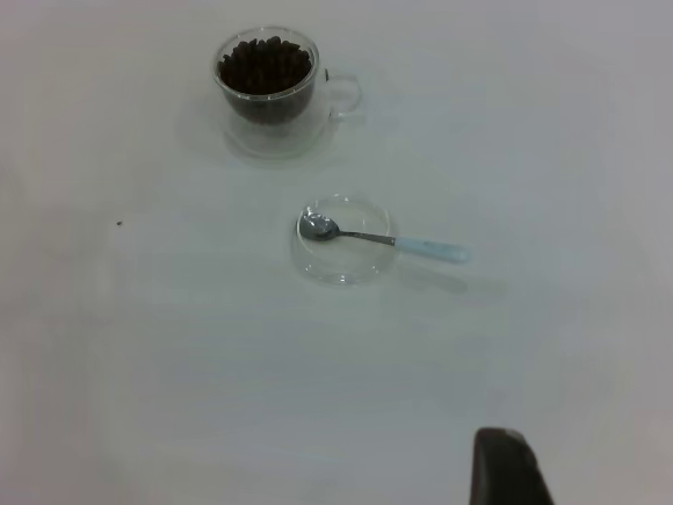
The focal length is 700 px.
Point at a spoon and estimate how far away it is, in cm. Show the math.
Position in the image: (318, 226)
Endpoints: (300, 223), (465, 261)
Size in pixels = √((465 - 300)² + (261 - 223)²) = 169 px
Actual size ≈ 13.5 cm
Distance = focal length · actual size / size in pixels = 700 · 13.5 / 169 = 55.9 cm
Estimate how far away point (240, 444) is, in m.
0.483
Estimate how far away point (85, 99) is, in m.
0.664
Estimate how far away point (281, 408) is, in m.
0.495
